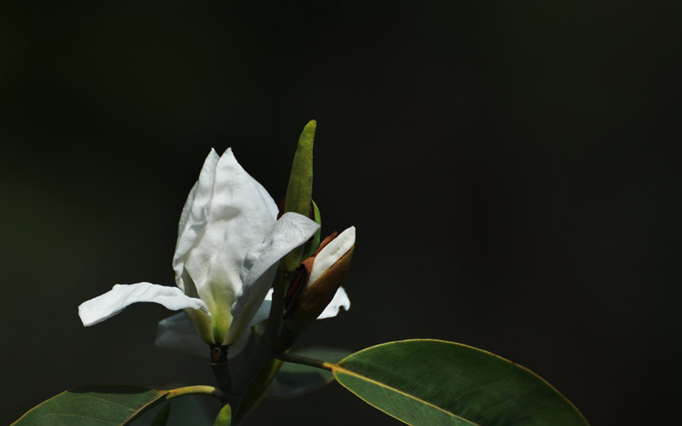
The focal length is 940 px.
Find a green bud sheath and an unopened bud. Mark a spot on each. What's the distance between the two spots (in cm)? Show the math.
Green bud sheath: pixel (300, 188), depth: about 20.1 cm
Unopened bud: pixel (319, 281), depth: about 20.2 cm
Difference in the image plane: about 2.0 cm
Depth difference = 20.2 - 20.1 = 0.1 cm
Total distance = sqrt(difference in the image plane^2 + depth difference^2) = sqrt(2.0^2 + 0.1^2) = 2.0 cm
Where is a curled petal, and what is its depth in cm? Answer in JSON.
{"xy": [222, 233], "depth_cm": 21.1}
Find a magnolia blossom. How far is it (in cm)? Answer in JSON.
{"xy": [216, 259], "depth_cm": 21.1}
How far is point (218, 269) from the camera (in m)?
0.210
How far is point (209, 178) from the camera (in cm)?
21.2
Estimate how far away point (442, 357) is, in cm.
21.0
